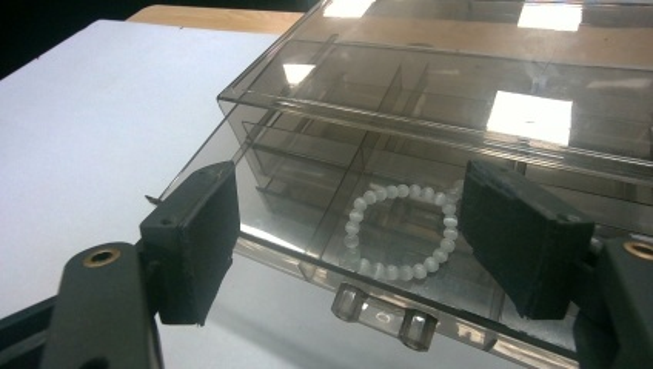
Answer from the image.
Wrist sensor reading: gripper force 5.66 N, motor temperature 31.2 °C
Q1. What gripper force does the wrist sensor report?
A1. 5.66 N

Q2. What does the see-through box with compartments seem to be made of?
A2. It seems to be made of clear, slightly smoky plastic.

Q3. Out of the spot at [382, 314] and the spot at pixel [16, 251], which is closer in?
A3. spot at [382, 314]

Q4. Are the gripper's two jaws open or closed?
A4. Open

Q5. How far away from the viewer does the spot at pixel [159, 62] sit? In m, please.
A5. 0.436

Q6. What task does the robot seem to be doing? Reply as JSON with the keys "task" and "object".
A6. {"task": "picking up or placing an object at a compartment box", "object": "bead bracelet"}

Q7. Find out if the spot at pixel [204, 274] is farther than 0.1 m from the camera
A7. Nope

